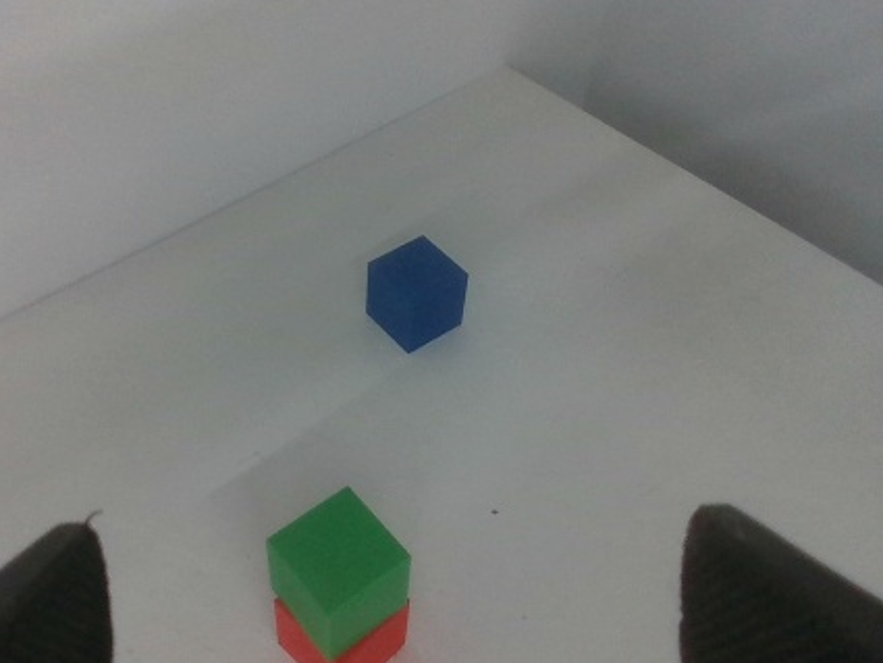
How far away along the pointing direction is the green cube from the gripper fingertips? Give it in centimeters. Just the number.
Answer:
26.5
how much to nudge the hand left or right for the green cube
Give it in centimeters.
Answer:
left: 1.6
